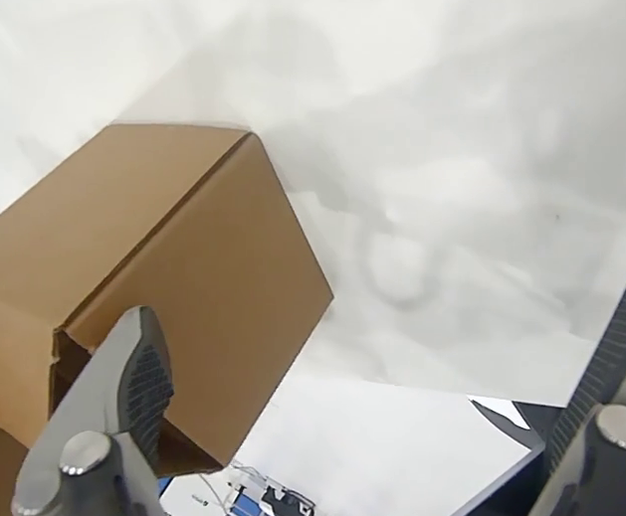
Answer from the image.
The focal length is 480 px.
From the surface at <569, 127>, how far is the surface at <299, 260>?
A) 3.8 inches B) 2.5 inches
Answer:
A
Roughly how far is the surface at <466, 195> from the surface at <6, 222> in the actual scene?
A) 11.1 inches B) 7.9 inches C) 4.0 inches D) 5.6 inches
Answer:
D
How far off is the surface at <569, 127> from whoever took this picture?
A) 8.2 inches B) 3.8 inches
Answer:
B
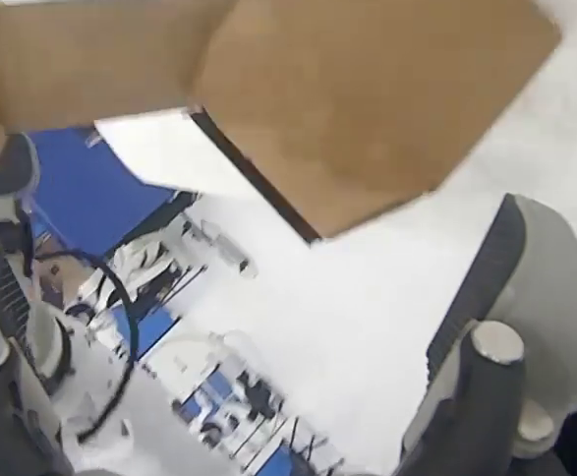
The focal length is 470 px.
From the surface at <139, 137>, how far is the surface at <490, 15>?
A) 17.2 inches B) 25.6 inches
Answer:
A
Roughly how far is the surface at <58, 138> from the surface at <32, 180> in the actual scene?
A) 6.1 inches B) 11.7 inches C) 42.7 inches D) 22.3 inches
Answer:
C
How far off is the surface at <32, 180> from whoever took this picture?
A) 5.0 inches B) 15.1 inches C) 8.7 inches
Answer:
C
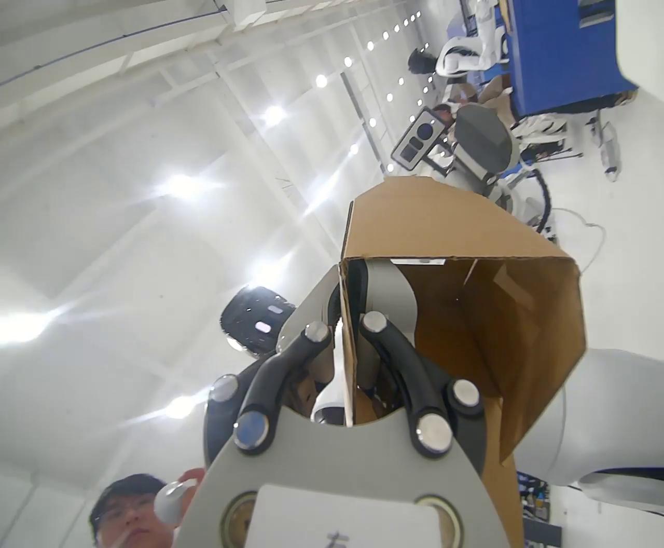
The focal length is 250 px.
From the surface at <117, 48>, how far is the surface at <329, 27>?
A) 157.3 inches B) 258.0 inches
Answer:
A
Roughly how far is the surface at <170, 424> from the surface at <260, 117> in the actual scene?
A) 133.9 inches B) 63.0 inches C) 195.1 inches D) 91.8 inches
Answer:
C
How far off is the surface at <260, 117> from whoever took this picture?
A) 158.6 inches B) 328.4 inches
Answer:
A
